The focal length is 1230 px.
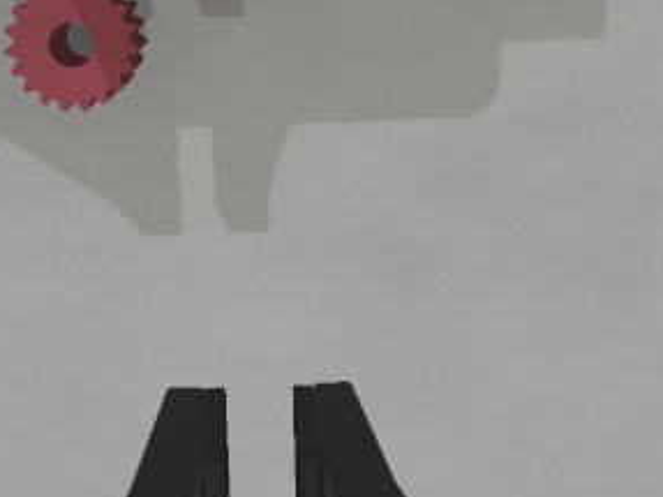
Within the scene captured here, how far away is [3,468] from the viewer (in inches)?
8.33

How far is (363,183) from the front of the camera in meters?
0.205

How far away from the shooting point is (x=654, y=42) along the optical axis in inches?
7.99

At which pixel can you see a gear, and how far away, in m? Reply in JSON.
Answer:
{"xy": [54, 52], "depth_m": 0.181}

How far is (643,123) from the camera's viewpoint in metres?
0.206
